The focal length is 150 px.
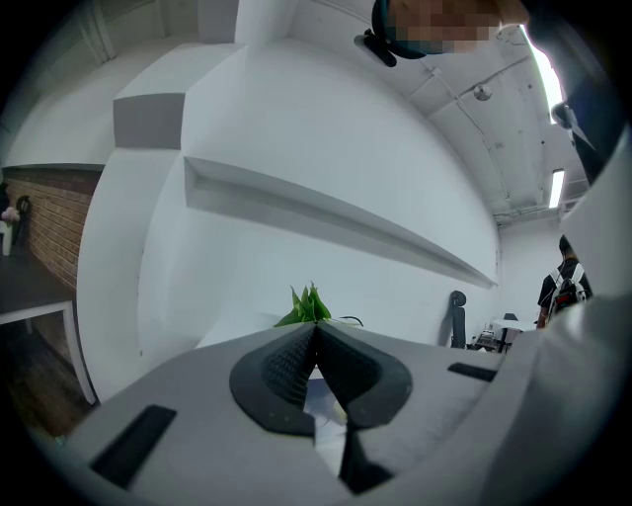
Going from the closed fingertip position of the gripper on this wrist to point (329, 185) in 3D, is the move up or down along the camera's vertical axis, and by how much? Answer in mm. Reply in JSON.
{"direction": "up", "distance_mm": 324}

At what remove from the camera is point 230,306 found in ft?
1.839

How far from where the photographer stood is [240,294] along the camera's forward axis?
1.905ft

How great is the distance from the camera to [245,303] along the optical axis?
0.584 metres

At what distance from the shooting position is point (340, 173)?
60.6cm

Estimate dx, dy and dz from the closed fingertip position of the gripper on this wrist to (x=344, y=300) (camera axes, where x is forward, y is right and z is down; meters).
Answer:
(0.635, 0.137, 0.206)

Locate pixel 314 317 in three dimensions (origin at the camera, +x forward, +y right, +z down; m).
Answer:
(0.299, -0.004, 0.141)

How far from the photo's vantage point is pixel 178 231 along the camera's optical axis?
501 mm

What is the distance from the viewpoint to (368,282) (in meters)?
0.809

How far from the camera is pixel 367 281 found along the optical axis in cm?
80.7

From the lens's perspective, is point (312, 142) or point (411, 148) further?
point (411, 148)

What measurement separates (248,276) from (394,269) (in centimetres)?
84.2

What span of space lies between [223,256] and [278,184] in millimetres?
377

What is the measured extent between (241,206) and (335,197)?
0.412 m

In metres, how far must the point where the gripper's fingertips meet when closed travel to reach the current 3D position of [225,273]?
0.601

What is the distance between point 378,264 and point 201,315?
938mm

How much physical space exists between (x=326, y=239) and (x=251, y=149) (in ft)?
1.689

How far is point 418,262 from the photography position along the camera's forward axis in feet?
3.233

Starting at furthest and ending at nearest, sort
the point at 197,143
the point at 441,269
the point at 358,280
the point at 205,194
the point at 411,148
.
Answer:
the point at 441,269
the point at 411,148
the point at 358,280
the point at 205,194
the point at 197,143

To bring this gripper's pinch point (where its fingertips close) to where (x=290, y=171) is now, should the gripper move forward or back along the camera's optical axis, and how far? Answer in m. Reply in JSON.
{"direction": "forward", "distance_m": 0.418}

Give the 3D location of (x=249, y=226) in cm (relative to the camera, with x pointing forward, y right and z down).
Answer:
(61.7, -29.3, -10.7)

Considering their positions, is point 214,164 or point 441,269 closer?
point 214,164

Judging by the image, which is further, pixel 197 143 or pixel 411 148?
pixel 411 148

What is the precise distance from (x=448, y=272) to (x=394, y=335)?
35.72 inches

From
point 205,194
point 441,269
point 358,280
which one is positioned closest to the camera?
point 205,194

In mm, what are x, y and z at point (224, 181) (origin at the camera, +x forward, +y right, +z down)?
(576, -413, -315)

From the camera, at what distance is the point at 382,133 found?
2.522 ft
